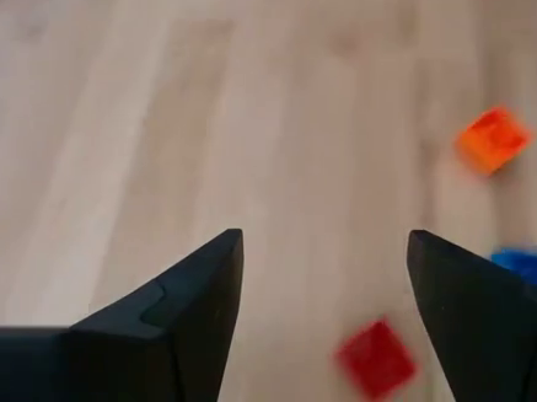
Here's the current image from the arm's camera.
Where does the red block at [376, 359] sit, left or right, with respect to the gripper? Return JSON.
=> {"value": "right"}
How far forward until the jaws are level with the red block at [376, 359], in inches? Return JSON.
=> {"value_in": 2.4}
